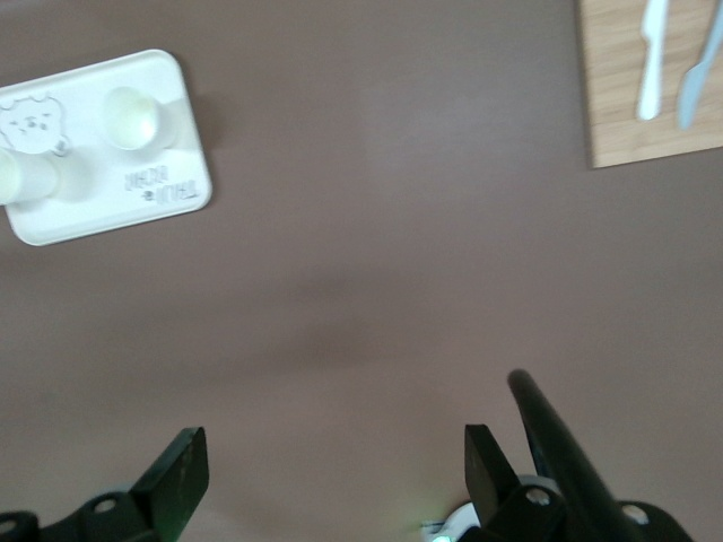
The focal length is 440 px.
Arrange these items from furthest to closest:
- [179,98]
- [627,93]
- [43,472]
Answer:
[43,472], [179,98], [627,93]

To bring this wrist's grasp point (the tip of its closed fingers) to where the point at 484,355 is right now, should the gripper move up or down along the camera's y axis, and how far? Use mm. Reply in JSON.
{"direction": "down", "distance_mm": 61}

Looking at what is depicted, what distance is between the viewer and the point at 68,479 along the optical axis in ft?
2.379

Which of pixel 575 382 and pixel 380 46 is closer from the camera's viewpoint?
pixel 380 46

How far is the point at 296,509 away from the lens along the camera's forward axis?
2.323 ft

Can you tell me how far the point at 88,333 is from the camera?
0.675 metres

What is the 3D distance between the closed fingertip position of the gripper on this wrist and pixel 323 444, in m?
0.563

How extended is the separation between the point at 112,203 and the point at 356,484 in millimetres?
567

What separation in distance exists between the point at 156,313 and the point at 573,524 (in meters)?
0.672

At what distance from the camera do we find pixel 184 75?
597 mm

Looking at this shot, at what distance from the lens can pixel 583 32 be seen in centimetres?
54.8

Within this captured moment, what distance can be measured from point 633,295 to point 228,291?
1.910 feet

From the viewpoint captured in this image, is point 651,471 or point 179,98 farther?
point 651,471

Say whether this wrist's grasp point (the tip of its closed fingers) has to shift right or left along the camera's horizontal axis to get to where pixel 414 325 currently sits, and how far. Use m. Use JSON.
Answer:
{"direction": "right", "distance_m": 0.084}

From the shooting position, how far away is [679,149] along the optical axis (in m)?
0.564

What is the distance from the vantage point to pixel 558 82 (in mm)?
569

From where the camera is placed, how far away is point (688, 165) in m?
0.576

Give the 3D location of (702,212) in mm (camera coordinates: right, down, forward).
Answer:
(458, -81, 586)

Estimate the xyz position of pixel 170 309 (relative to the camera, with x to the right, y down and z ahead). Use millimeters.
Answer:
(-294, 56, 659)

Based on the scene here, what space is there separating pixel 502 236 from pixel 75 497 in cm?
81.4

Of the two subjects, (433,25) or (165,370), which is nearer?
(433,25)

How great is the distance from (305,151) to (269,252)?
0.152 meters

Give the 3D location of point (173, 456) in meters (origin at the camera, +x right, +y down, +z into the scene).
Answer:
(-0.056, 0.054, 0.127)

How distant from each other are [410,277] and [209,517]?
52.4cm

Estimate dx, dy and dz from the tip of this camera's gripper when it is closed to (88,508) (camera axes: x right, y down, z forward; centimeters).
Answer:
(-5.3, -0.5, -6.3)

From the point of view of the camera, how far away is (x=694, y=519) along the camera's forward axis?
0.668 m

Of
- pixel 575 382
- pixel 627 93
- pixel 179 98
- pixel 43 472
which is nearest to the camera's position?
pixel 627 93
